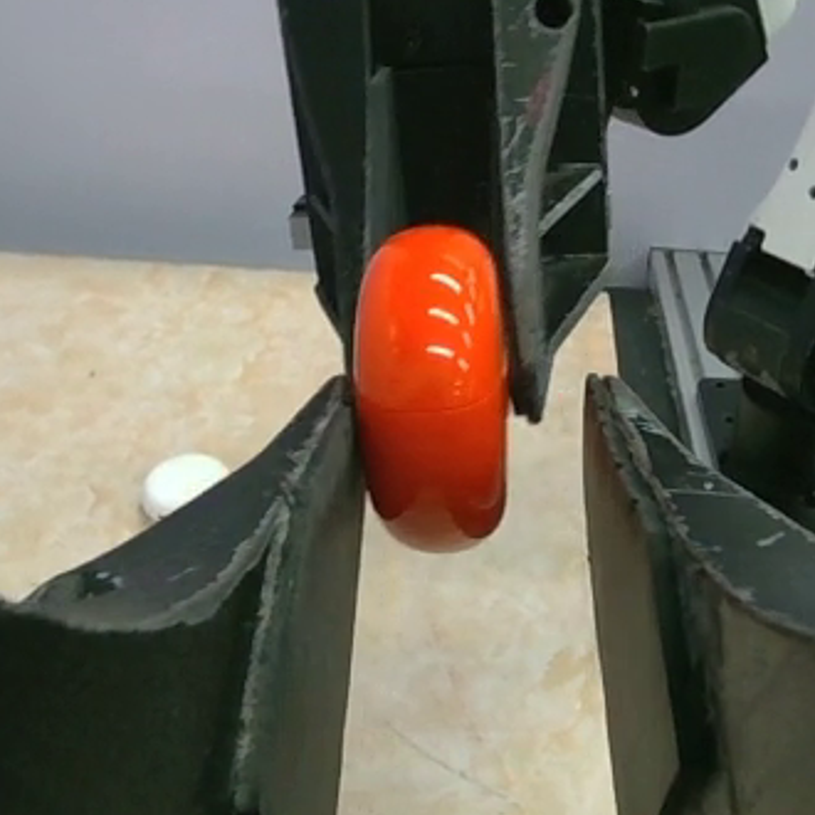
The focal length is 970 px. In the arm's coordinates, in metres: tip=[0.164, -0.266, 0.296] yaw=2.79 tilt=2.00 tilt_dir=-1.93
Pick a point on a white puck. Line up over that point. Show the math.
White puck: at (181, 477)
Going straight down, the gripper lands at: (478, 399)
Error right in the picture: about -0.169 m
Error up in the picture: about 0.304 m, after correcting for the viewing angle (in raw pixels, the point is below the landing spot)
Picture right, in the arm's axes = (cos(yaw), sin(yaw)) = (cos(2.79), sin(2.79)) = (-0.939, 0.344)
Picture up, in the arm's axes = (-sin(yaw), cos(yaw)) = (-0.344, -0.939)
Move = error right * picture right + error up * picture up = -0.169 * (-0.939, 0.344) + 0.304 * (-0.344, -0.939) = (0.054, -0.344) m
Target = tip + move = (0.164, -0.266) + (0.054, -0.344) = (0.218, -0.610) m
Length of the move = sqrt(0.054^2 + (-0.344)^2) = 0.348 m
Lined up before moving (within 0.02 m)? 0.348 >= 0.02, so no
